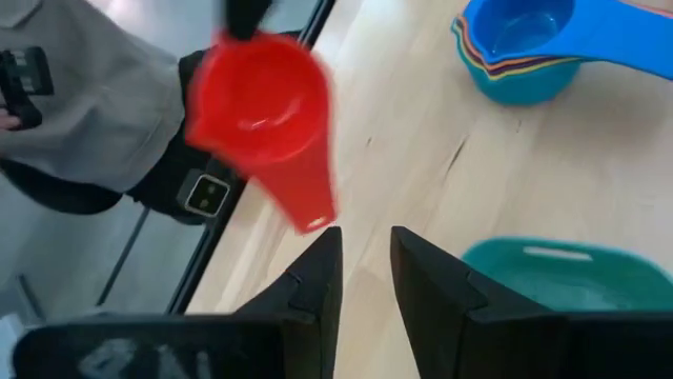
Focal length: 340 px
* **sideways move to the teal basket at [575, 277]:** 5.5 inches right
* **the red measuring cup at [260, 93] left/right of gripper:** left
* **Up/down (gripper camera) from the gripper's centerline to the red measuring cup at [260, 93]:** up
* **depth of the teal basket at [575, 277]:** 8.4 inches
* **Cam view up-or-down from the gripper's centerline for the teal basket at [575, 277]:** down
